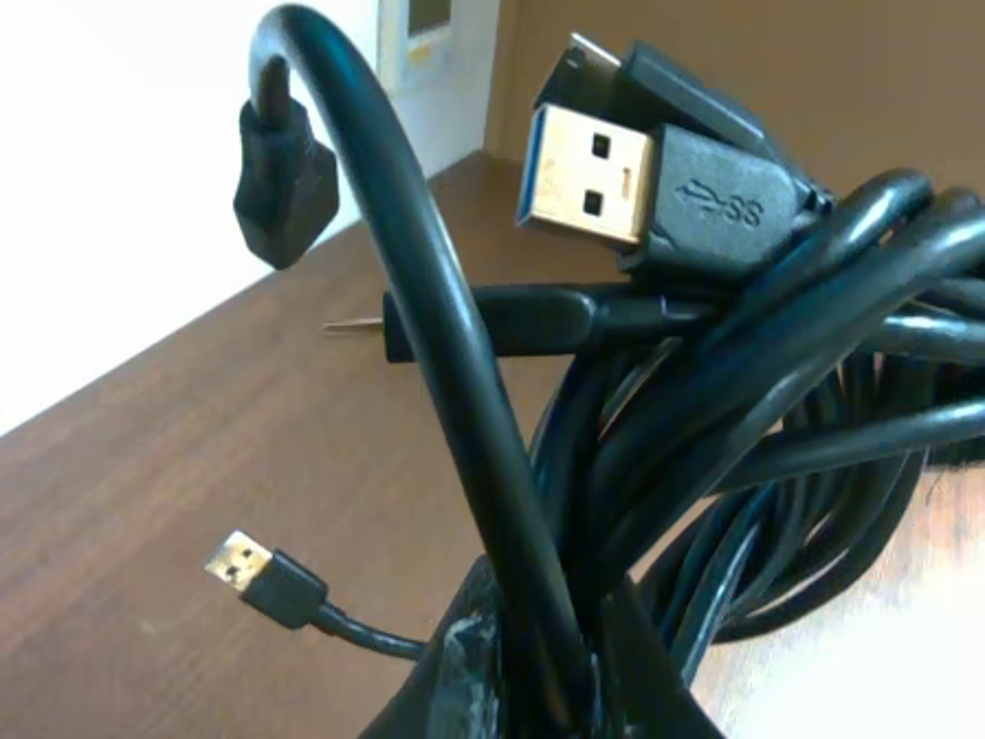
Is the large USB plug at (x=607, y=168)'s width under 0.9cm? Write 1 for yes and 0 for no.
0
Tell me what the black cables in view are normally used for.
Connecting devices for data or power
How far into the scene is the large USB plug at (x=607, y=168), counting from the camera? A rough figure will do.
9cm
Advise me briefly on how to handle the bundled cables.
Untangle gently, without yanking or sharp bends
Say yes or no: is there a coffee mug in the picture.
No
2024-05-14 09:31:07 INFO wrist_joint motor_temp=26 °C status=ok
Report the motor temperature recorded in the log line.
26 °C
